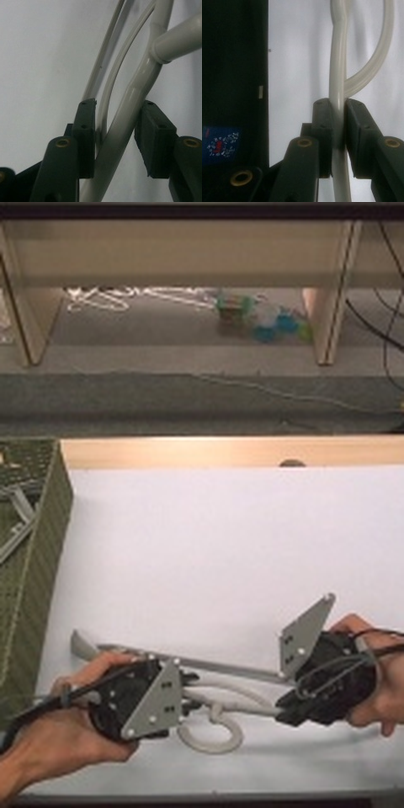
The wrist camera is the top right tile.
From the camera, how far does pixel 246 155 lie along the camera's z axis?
0.244 meters

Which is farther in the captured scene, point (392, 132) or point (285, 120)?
point (285, 120)

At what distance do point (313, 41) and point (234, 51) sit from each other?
0.335 ft

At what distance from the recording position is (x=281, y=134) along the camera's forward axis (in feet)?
0.564

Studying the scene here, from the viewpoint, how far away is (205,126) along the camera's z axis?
21.4 cm

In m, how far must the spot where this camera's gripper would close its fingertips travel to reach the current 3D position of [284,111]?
0.073

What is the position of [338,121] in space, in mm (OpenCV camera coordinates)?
(18, 10, 89)

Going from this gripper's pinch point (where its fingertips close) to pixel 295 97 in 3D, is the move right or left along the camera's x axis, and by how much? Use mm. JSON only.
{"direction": "left", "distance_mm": 27}

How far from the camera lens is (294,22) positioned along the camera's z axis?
0.188 metres

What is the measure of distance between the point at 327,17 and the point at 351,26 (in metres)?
0.026

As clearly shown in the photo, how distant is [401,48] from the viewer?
0.161m

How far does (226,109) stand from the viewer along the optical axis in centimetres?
22.4

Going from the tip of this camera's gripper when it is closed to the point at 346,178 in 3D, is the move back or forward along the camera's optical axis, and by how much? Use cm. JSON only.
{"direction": "back", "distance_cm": 2.7}

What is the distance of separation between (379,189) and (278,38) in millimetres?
165

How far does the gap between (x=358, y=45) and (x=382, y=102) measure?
5.8cm

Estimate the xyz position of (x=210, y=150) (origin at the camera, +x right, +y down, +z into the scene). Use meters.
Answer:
(-0.105, 0.057, 0.219)

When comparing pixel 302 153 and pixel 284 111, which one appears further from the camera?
pixel 284 111

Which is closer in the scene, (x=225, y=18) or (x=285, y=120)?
(x=285, y=120)

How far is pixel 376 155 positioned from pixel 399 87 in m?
0.113

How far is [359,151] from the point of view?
0.072 m

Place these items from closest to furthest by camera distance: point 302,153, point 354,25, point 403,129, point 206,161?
1. point 302,153
2. point 403,129
3. point 354,25
4. point 206,161

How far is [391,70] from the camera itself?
0.160 metres

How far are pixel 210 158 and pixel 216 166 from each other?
14 millimetres

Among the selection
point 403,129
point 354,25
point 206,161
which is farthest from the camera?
point 206,161

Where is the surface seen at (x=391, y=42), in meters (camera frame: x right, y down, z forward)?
(0.083, -0.055, 0.164)

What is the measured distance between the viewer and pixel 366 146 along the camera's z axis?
0.071 metres

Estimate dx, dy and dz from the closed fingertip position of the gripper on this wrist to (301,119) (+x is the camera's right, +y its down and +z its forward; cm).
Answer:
(-2.0, 1.0, 5.9)
